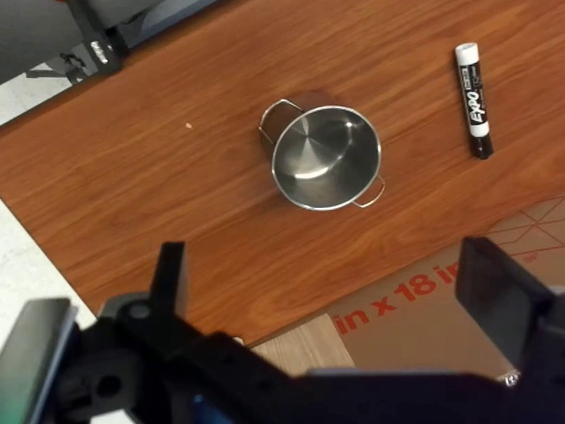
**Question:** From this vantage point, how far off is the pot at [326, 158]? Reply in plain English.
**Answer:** The pot at [326, 158] has a depth from the camera of 51.4cm.

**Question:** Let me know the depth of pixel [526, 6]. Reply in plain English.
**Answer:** In this image, the depth of pixel [526, 6] is roughly 50.6cm.

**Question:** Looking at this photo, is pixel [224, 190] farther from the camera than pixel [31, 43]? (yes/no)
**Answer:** Yes

